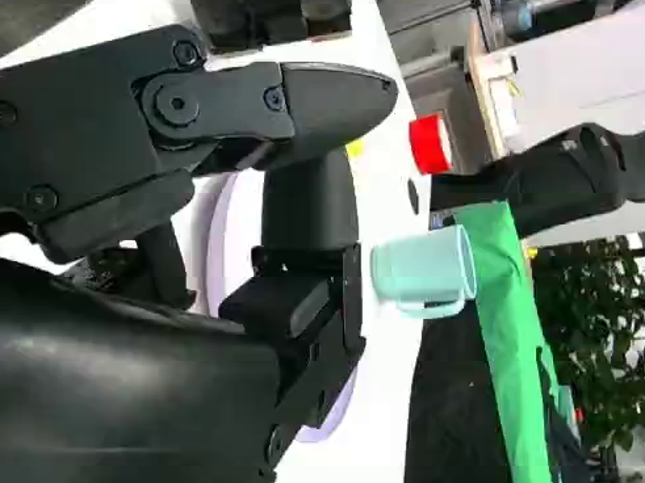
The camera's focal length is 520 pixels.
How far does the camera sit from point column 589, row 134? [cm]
140 cm

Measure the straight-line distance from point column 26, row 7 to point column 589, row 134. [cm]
135 cm

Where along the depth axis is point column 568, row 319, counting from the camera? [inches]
156 in

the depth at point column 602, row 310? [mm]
3881 mm

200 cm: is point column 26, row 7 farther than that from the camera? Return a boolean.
False

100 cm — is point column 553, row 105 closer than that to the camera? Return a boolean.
False

